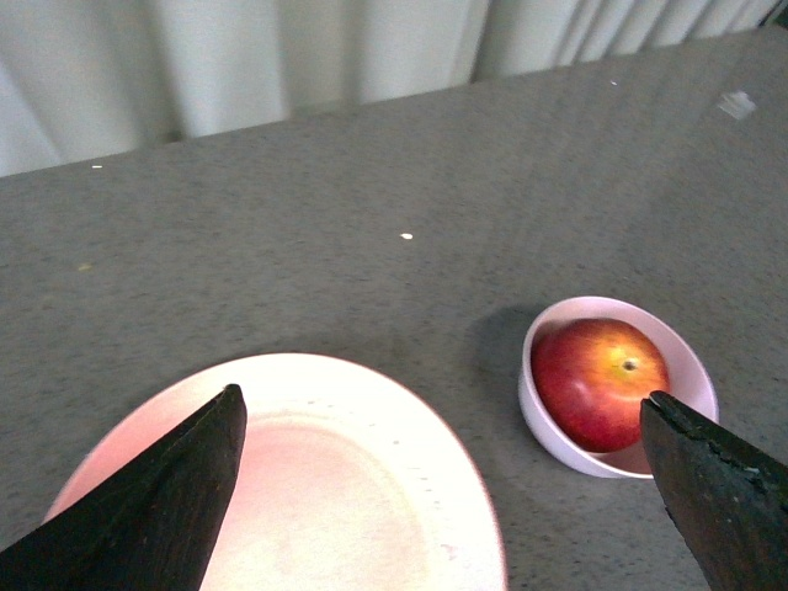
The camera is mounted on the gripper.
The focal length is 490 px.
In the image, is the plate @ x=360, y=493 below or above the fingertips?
below

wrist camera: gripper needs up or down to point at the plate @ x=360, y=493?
down

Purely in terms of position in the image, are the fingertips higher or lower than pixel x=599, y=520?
higher

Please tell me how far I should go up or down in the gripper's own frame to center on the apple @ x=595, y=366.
105 mm down

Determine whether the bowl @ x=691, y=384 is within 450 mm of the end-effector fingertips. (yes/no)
yes

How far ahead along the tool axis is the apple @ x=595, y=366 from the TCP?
approximately 151 mm

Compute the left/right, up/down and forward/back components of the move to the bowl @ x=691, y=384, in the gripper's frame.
172 mm right, 121 mm down and 153 mm forward

